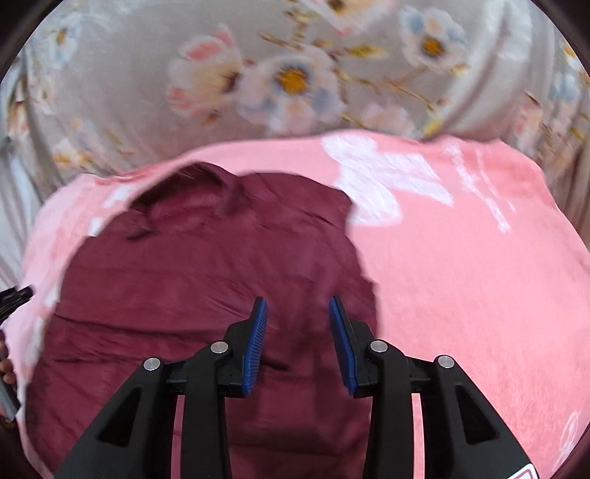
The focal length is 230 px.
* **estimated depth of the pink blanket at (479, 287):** 7.5 in.
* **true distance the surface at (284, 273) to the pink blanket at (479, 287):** 8.6 in.
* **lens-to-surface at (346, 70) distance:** 13.4 in.
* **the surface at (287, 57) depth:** 12.6 in.
